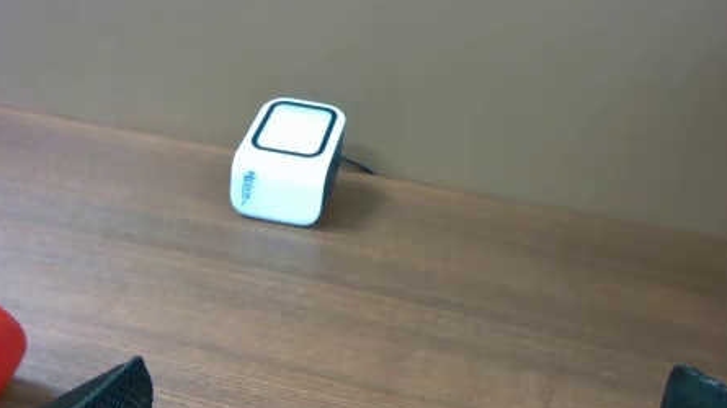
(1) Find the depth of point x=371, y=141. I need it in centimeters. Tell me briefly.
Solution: The distance between the lens and point x=371, y=141 is 63.6 cm.
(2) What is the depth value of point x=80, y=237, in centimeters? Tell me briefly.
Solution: From the lens, point x=80, y=237 is about 46.8 cm away.
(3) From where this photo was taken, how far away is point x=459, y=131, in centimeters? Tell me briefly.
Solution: Seen from the camera, point x=459, y=131 lies at a depth of 60.7 cm.
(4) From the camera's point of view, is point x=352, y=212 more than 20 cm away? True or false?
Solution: True
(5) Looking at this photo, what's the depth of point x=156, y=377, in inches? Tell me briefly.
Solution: In this image, the depth of point x=156, y=377 is roughly 13.3 in.
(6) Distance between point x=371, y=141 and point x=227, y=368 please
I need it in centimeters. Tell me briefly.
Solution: Between point x=371, y=141 and point x=227, y=368, the distance is 35.3 cm.
